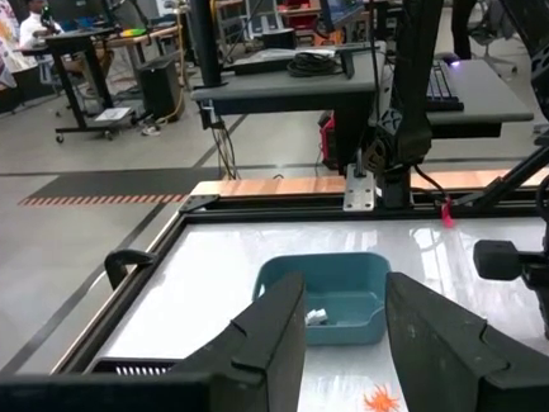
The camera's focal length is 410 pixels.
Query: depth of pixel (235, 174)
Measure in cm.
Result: Depth: 128 cm.
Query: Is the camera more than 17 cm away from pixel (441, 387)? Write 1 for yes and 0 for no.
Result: 0
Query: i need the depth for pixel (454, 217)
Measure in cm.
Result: The depth is 63 cm.
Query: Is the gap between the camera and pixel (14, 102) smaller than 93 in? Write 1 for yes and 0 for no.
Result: 0
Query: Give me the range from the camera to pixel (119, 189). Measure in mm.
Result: About 3087 mm.
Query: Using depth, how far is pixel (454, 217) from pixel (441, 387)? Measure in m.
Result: It's about 0.62 m.
